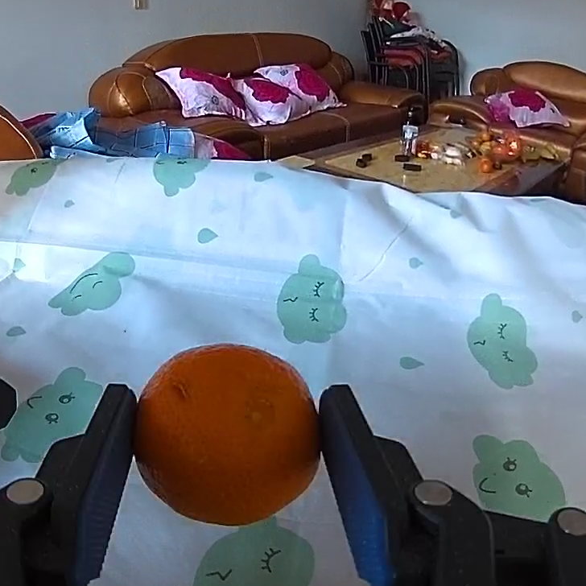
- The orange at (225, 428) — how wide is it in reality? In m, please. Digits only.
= 0.042
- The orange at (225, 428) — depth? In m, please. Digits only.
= 0.103
